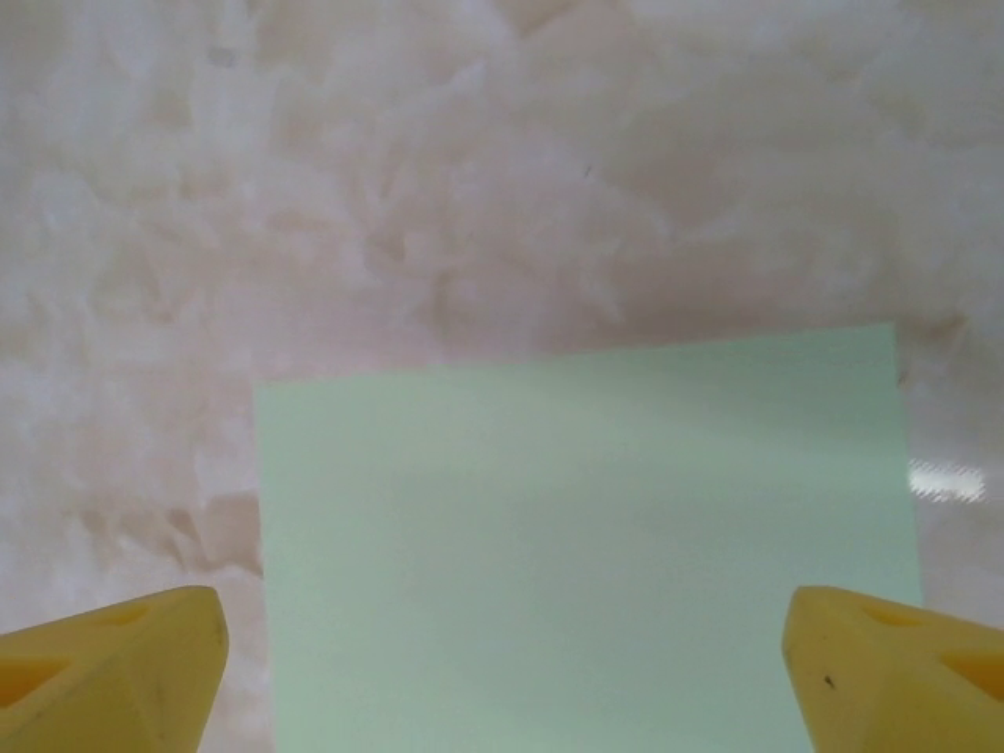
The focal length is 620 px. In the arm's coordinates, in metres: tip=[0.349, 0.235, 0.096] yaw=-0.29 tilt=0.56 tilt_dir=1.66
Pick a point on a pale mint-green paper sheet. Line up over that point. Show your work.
Pale mint-green paper sheet: pixel (552, 556)
Spot straight below the gripper: (571, 527)
Error right in the image ≈ -0.006 m
Error up in the image ≈ -0.009 m
Image right, in the arm's axes = (cos(yaw), sin(yaw)) = (cos(-0.29), sin(-0.29)) = (0.958, -0.286)
Image up, in the arm's axes = (-sin(yaw), cos(yaw)) = (0.286, 0.958)
Move = error right × image right + error up × image up = -0.006 × (0.958, -0.286) + (-0.009) × (0.286, 0.958) = (-0.008, -0.007) m
Goal = tip + move = (0.349, 0.235) + (-0.008, -0.007) = (0.341, 0.228) m
Length of the move = √((-0.008)² + (-0.007)²) = 0.011 m
Already lined up (within 0.02 m)? 0.011 < 0.02, so yes
